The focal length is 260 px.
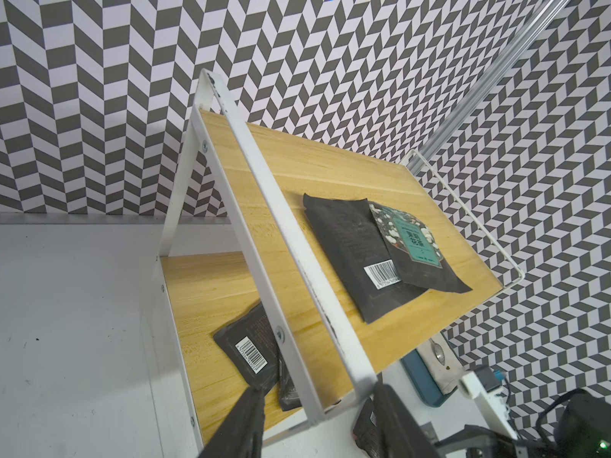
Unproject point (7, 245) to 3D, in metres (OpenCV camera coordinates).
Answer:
(-0.428, 0.022, 0.355)

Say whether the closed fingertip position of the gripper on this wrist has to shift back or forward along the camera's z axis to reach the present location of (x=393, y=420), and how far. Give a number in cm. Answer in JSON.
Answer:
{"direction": "back", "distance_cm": 2.4}

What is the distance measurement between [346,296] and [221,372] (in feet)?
0.575

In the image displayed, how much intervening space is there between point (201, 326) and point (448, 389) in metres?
0.637

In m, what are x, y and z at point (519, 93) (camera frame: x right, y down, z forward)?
(0.523, -0.312, 0.651)

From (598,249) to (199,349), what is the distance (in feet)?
2.624

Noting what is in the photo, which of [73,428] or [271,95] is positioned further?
[271,95]

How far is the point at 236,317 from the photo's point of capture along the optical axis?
0.292 meters

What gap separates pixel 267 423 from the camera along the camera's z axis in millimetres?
247

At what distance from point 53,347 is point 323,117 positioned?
0.555m

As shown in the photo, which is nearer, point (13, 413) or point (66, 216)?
point (13, 413)

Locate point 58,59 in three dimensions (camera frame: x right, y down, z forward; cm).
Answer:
(-28.2, -18.0, 29.1)

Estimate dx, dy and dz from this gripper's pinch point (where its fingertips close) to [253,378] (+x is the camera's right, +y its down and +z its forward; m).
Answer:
(-0.052, 0.093, 0.168)

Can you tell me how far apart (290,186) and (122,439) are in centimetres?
36.3

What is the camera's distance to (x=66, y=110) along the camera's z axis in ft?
1.072

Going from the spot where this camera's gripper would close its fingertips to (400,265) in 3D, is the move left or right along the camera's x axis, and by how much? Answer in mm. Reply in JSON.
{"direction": "right", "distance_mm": 72}

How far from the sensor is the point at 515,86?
655 mm

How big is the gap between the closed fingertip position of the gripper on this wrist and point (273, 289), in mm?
41

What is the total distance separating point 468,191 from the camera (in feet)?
2.442

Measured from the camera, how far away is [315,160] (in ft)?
0.778

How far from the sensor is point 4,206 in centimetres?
37.2

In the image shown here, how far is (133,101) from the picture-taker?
355mm

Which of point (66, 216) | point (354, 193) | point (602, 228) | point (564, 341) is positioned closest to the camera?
point (354, 193)

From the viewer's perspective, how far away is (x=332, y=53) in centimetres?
44.4

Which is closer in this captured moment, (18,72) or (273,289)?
(273,289)

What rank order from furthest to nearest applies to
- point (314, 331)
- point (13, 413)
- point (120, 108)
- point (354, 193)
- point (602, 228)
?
point (602, 228)
point (120, 108)
point (13, 413)
point (354, 193)
point (314, 331)

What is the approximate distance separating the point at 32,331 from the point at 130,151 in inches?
10.38
